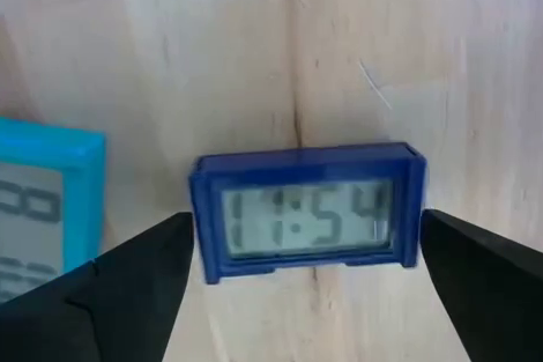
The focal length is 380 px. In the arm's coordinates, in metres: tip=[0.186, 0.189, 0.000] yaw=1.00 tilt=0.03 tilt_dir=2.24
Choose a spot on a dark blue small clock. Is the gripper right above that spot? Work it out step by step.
Dark blue small clock: at (305, 228)
Where the gripper would land: (316, 231)
Gap right in the image: about -0.003 m
Gap up in the image: about 0.001 m
Image right, in the arm's axes = (cos(yaw), sin(yaw)) = (cos(1.00), sin(1.00)) = (0.540, 0.841)
Image up, in the arm's axes = (-sin(yaw), cos(yaw)) = (-0.841, 0.540)
Move = gap right * image right + gap up * image up = -0.003 * (0.540, 0.841) + 0.001 * (-0.841, 0.540) = (-0.002, -0.002) m
New position = tip + move = (0.186, 0.189) + (-0.002, -0.002) = (0.184, 0.187) m
Length of the move = sqrt((-0.002)^2 + (-0.002)^2) = 0.003 m
Lined up (within 0.02 m)? 0.003 < 0.02, so yes
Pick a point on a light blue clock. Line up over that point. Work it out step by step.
Light blue clock: at (14, 207)
Where the gripper would land: (316, 231)
Gap right in the image: about -0.082 m
Gap up in the image: about 0.009 m
Image right, in the arm's axes = (cos(yaw), sin(yaw)) = (cos(1.00), sin(1.00)) = (0.540, 0.841)
Image up, in the arm's axes = (-sin(yaw), cos(yaw)) = (-0.841, 0.540)
Move = gap right * image right + gap up * image up = -0.082 * (0.540, 0.841) + 0.009 * (-0.841, 0.540) = (-0.052, -0.064) m
New position = tip + move = (0.186, 0.189) + (-0.052, -0.064) = (0.134, 0.125) m
Length of the move = sqrt((-0.052)^2 + (-0.064)^2) = 0.082 m
Lined up already (within 0.02 m)? 0.082 >= 0.02, so no
